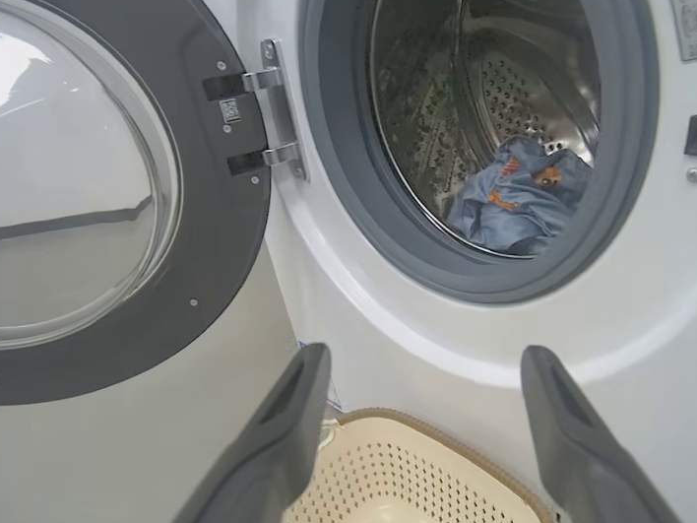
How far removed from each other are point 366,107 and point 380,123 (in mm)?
24

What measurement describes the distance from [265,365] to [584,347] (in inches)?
26.72

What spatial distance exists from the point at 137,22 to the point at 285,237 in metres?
0.259

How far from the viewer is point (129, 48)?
1.502ft

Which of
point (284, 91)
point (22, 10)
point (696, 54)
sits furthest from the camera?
point (284, 91)

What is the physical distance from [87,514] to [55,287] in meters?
0.379

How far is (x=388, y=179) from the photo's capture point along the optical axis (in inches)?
21.79

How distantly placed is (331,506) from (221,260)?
0.322m

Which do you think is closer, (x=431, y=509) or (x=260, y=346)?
(x=431, y=509)

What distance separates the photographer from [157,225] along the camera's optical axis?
19.89 inches

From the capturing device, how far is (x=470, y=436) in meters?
0.497

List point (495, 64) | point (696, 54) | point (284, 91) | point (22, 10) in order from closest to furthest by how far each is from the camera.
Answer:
point (696, 54) < point (22, 10) < point (284, 91) < point (495, 64)

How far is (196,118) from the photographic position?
49.4 cm

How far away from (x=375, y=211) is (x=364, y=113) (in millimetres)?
109

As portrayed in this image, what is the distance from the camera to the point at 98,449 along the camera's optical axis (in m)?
0.793

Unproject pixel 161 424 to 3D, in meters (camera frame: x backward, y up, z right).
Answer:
(-0.828, -0.276, -0.314)

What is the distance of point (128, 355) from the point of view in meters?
0.543

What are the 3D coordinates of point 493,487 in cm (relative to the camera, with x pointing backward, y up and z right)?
(-45.4, -22.8, 14.4)

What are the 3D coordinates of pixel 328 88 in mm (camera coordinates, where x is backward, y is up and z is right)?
(-492, 164, -19)

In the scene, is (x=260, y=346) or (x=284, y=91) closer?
(x=284, y=91)

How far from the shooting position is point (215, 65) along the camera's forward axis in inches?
19.22

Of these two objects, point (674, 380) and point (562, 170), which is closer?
point (674, 380)

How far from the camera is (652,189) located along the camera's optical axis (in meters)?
0.283
